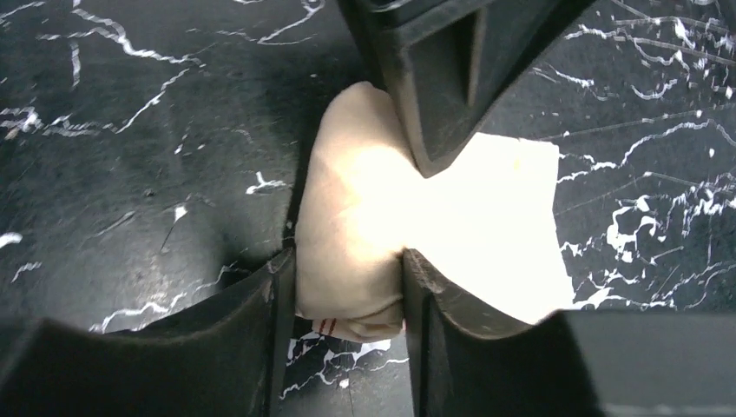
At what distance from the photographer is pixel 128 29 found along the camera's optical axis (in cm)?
14.9

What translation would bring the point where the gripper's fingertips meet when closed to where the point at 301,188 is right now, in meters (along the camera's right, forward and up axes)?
(-0.021, 0.014, 0.028)

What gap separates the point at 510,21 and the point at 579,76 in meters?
0.144

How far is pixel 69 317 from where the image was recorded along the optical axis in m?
0.135

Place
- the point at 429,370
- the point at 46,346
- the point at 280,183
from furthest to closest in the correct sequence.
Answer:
the point at 280,183 → the point at 429,370 → the point at 46,346

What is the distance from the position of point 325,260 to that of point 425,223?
1.71 inches

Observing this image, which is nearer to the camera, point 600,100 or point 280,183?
point 280,183

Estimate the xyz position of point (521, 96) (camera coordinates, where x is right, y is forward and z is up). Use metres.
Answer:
(0.082, 0.202, 0.062)

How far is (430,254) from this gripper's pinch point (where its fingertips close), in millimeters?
33

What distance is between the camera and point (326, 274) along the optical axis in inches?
5.55

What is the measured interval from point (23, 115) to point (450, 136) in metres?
0.156

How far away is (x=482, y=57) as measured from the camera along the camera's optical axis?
0.107 metres

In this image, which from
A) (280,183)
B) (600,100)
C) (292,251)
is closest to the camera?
(292,251)

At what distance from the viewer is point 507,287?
17.0 centimetres

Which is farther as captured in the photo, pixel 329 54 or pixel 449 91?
pixel 329 54

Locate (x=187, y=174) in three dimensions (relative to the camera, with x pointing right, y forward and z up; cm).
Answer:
(-7.3, 15.1, 1.5)

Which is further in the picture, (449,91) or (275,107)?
(275,107)

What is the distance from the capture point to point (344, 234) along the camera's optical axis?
0.462 ft

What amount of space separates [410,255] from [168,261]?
0.307 feet

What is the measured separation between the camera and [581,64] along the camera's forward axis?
217mm

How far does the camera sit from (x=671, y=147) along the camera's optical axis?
9.16 inches

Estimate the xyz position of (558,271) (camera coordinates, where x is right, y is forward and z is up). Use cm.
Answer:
(9.6, 18.8, -3.0)

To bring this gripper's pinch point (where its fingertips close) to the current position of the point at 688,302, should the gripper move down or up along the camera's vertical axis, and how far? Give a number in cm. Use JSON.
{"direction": "down", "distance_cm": 3.7}

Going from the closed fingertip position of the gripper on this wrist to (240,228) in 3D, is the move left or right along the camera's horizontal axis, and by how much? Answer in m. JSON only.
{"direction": "left", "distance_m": 0.045}

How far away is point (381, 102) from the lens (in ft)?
0.485

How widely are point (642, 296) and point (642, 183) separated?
0.218ft

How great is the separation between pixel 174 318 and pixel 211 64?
11.7 centimetres
